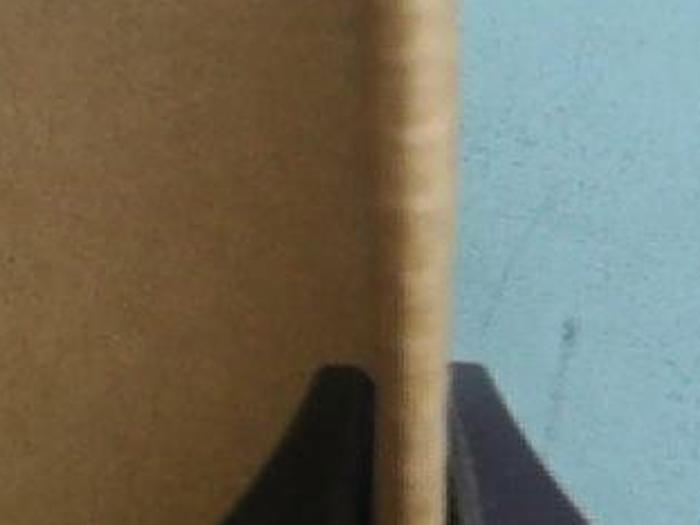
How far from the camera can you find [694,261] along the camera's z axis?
0.426 metres

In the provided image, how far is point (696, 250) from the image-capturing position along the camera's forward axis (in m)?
0.427

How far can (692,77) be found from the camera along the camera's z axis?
0.442 meters

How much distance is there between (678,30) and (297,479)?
394 millimetres

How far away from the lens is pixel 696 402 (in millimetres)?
415

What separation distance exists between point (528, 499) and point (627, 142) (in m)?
0.363

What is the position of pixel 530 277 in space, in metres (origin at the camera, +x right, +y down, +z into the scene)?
(0.069, 0.006, 0.424)

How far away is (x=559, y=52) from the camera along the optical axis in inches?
17.46

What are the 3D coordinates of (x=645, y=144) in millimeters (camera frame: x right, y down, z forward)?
(117, -47, 435)

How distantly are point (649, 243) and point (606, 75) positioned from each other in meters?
0.071

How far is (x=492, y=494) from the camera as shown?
0.093 meters

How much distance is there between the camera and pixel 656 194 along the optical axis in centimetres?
43.1

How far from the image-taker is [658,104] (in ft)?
1.441

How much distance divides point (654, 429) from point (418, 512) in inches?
13.22

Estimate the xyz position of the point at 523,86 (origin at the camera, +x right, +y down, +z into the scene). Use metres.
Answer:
(0.070, -0.071, 0.440)

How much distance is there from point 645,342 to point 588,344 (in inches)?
0.84

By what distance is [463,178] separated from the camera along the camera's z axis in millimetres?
432
